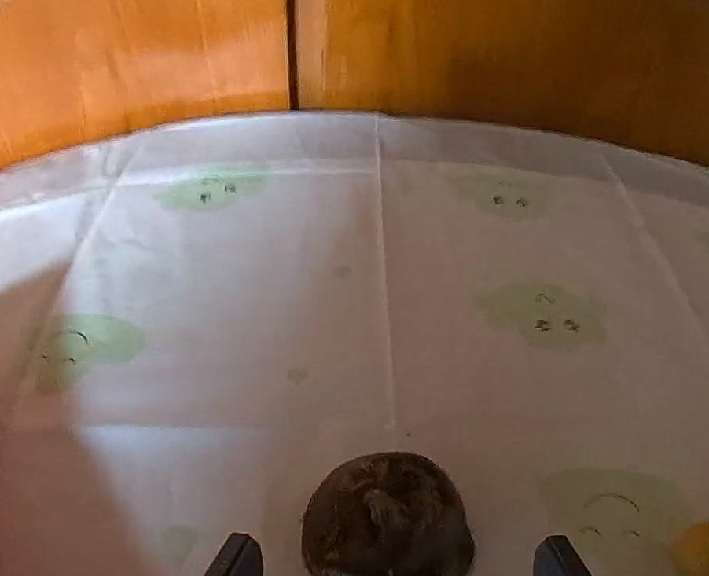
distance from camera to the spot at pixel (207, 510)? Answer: 13.9cm from the camera.
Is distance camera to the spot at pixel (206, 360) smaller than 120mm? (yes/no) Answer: no
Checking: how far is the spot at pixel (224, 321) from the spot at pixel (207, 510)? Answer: ~8.1cm
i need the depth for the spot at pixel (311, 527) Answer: That's 12.2cm.
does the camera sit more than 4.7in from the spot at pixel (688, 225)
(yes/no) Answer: yes
